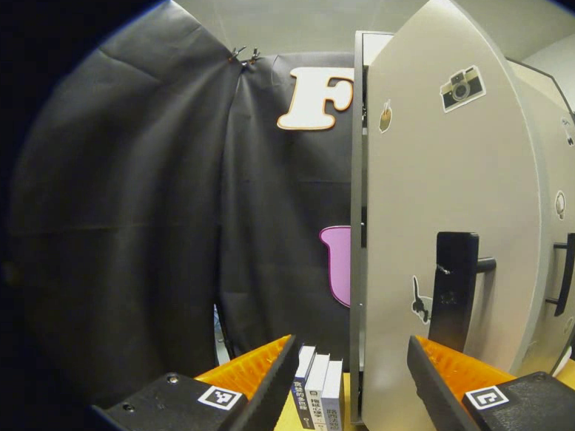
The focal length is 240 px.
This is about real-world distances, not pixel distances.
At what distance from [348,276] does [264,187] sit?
1.279 feet

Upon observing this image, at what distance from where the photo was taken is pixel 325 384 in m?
0.380

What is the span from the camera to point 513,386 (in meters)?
0.033

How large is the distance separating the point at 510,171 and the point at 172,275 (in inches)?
24.99

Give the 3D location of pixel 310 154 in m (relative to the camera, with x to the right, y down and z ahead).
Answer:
(0.060, -0.205, 0.683)

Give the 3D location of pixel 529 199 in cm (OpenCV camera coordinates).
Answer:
(11.9, -1.4, 7.2)

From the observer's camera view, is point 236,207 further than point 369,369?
Yes

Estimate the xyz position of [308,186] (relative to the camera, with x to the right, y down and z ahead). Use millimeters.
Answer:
(60, -96, 686)

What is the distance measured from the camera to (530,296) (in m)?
0.063

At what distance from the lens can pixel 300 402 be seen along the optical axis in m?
0.396

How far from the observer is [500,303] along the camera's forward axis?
0.275 feet

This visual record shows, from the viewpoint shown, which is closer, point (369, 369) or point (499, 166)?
point (499, 166)

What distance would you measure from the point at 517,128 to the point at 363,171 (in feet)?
0.809

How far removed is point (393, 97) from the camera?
0.241 meters

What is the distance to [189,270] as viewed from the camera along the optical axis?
0.582 m

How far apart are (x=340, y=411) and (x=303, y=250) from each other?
50.4 cm

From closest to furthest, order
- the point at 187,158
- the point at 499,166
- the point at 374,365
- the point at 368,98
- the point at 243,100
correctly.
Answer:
the point at 499,166
the point at 374,365
the point at 368,98
the point at 187,158
the point at 243,100

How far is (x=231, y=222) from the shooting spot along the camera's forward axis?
0.706 m

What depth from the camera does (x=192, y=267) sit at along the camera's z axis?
593mm

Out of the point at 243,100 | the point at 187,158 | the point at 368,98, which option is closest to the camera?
the point at 368,98

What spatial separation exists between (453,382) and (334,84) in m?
0.832

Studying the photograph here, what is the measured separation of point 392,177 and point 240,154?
0.584 metres

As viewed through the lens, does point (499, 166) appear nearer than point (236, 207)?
Yes
